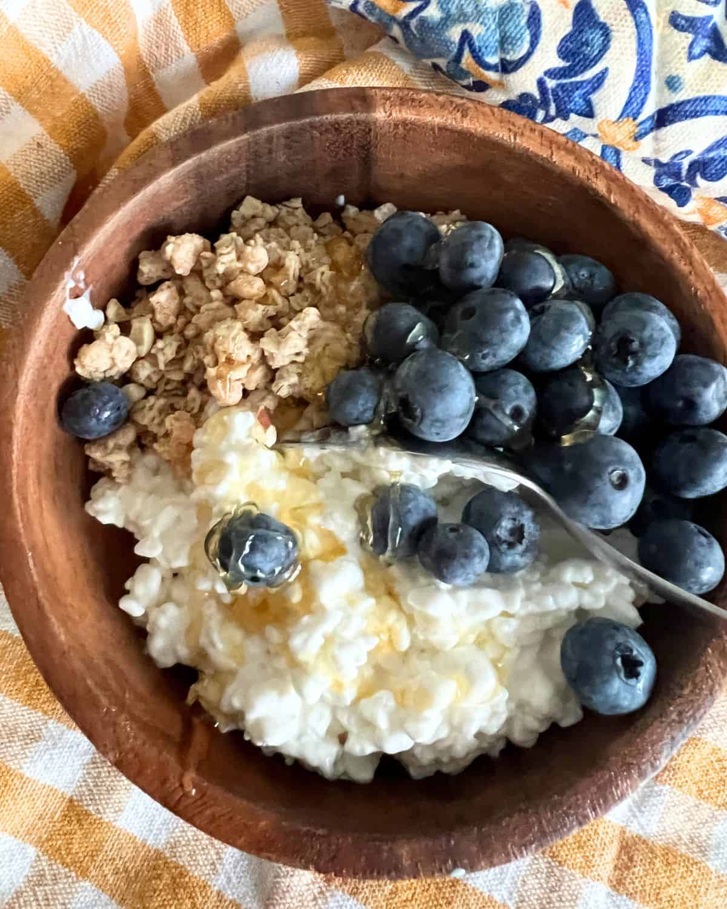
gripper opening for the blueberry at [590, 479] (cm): 1.9
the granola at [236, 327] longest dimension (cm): 7.4
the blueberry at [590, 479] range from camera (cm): 18.8
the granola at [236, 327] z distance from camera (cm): 19.7
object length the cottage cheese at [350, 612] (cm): 8.4
